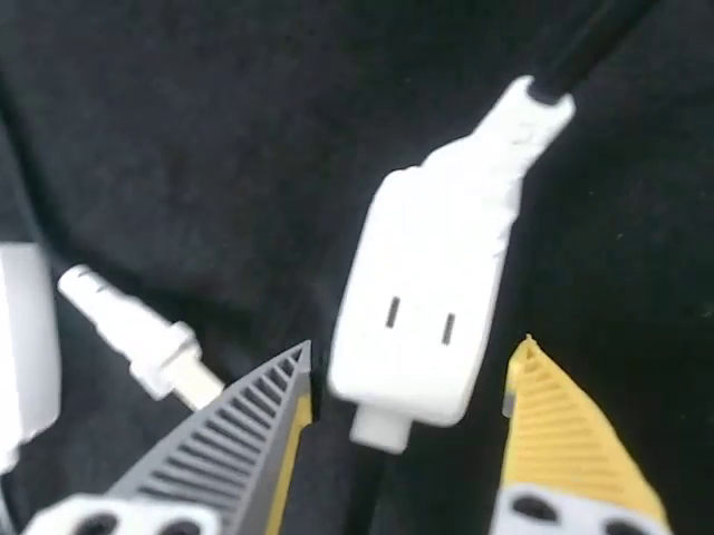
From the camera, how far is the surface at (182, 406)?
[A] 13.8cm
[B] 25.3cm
A
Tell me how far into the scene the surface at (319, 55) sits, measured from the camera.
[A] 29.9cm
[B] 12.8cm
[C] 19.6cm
B
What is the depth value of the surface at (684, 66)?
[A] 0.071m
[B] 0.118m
B
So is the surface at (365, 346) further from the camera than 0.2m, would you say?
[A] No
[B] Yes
A
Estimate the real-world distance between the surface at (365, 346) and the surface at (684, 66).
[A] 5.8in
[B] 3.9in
B
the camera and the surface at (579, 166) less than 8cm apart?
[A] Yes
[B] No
B
